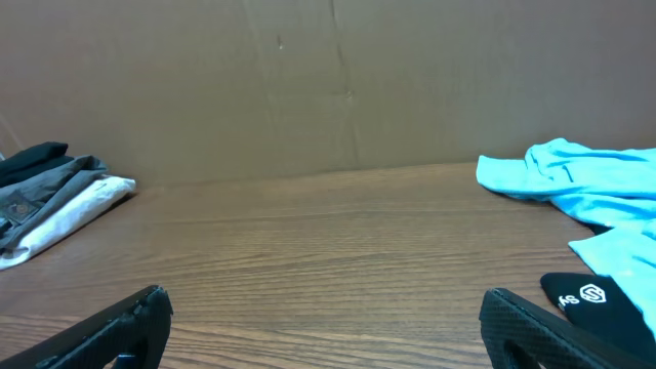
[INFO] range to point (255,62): 58.9 cm
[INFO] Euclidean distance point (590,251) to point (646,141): 33.6 cm
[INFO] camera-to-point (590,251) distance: 33.6 cm
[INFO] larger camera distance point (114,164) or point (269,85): point (114,164)
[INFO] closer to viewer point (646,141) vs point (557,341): point (557,341)
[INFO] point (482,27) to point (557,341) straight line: 54.7 cm
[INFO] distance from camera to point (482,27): 50.1 cm
